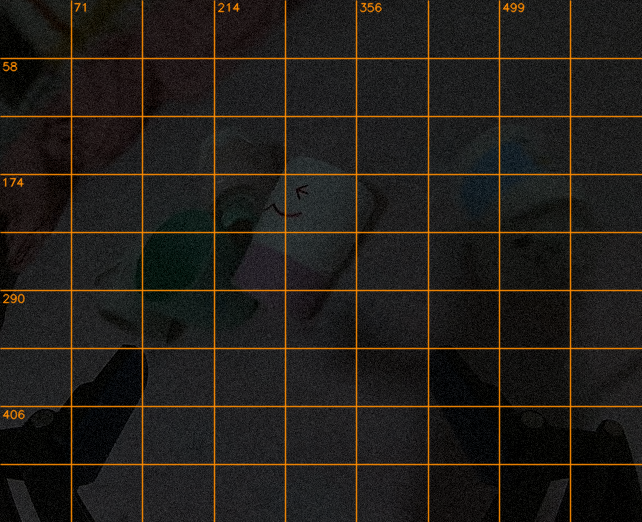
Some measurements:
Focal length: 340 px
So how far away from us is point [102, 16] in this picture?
690 mm.
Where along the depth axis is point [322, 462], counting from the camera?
181 mm.
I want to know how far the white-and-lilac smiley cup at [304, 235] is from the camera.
216 mm.
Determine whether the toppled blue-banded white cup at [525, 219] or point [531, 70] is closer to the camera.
The toppled blue-banded white cup at [525, 219].
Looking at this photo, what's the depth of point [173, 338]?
303 mm.
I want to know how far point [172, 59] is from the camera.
694 mm.
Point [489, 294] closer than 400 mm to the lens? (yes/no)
Yes.
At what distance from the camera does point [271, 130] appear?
415 mm.
